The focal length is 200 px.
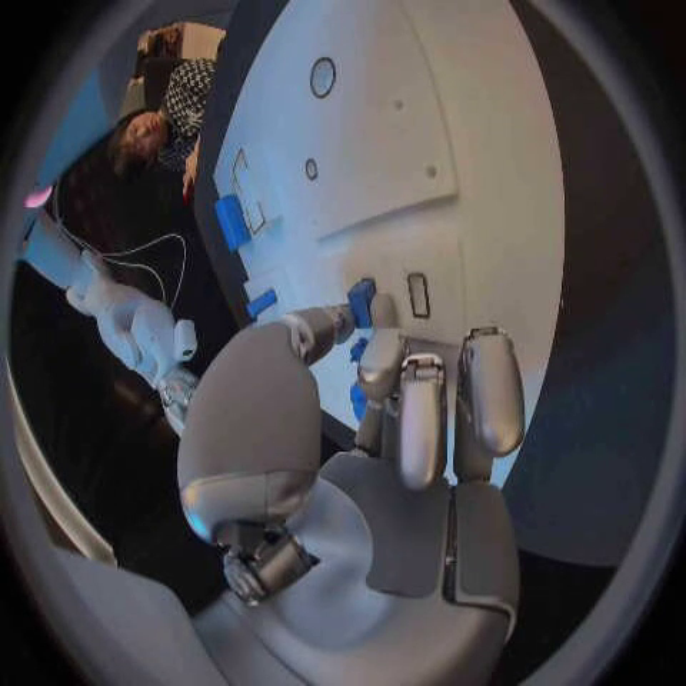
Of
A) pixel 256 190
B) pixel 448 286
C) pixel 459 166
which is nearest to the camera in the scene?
pixel 459 166

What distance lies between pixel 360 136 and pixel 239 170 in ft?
0.472

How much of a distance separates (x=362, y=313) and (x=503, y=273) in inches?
3.28

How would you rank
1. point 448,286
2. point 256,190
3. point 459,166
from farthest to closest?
point 256,190 → point 448,286 → point 459,166

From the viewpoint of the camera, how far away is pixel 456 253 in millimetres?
83

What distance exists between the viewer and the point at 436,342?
4.49 inches

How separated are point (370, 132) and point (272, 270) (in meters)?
0.177

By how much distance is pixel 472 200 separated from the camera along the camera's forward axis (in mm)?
69

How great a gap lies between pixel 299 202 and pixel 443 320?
0.126 m

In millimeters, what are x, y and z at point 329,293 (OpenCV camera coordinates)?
(-14, -34, 164)

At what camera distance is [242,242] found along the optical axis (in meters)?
0.221

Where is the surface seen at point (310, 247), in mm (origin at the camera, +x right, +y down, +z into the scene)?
(-30, -66, 158)

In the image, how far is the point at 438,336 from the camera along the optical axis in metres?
0.110

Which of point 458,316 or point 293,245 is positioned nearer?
point 458,316

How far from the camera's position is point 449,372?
12.0cm

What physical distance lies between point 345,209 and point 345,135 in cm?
3.7

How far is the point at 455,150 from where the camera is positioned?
6.2 cm

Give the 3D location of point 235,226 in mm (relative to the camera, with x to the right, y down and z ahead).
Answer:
(-141, -120, 206)

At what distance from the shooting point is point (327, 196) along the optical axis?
0.374 feet

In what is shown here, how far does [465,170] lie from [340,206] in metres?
0.075

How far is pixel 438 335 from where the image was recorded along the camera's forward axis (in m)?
0.109

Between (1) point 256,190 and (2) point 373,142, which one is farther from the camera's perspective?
(1) point 256,190

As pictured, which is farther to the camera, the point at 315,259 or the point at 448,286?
the point at 315,259
